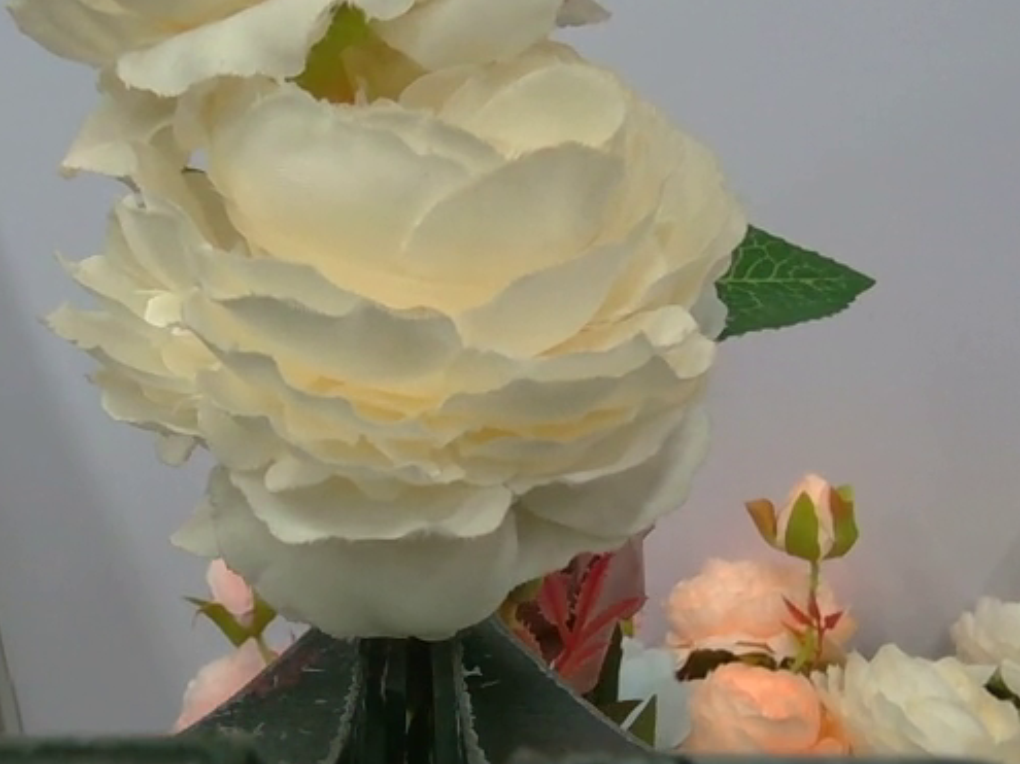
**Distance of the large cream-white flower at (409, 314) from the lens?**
7.9 cm

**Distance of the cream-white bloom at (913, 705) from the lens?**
26.8 cm

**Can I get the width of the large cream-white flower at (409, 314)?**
6.4 cm

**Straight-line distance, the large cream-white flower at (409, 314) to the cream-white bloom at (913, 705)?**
25.6 cm

